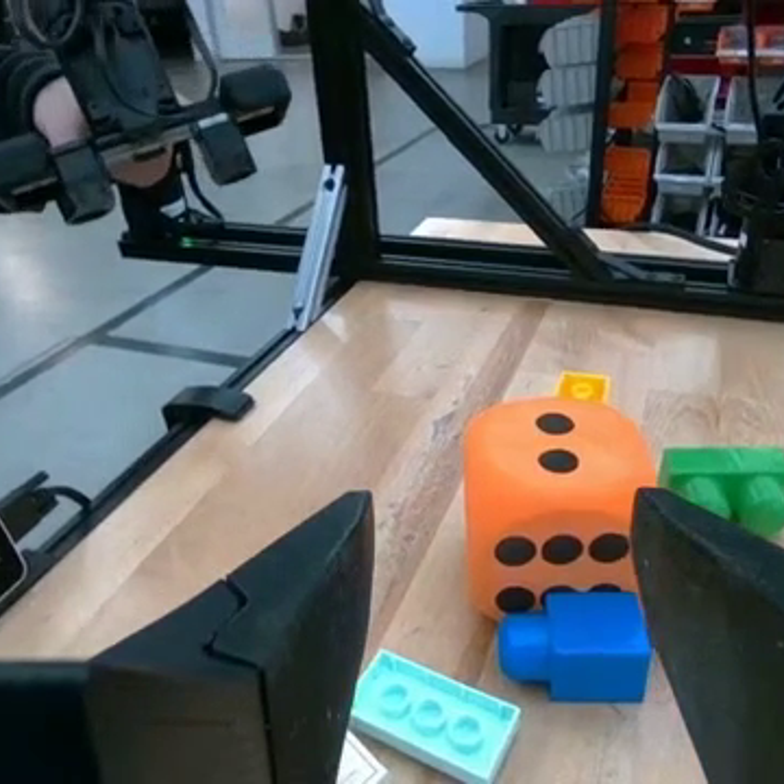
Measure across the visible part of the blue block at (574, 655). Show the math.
Physical size ≈ 4.2 cm
Opposite edges: (574, 593), (574, 700)
Size in the image = 700 - 593 = 107 px
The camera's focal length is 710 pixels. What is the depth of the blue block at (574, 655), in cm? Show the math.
Distance from the camera = focal length * physical size / size in the image = 710 * 4.2 / 107 = 27.9 cm
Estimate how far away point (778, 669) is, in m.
0.067
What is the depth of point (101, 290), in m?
2.779
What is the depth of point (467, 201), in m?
3.162
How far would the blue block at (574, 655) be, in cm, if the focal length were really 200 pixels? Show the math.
Distance from the camera = focal length * physical size / size in the image = 200 * 4.2 / 107 = 7.9 cm
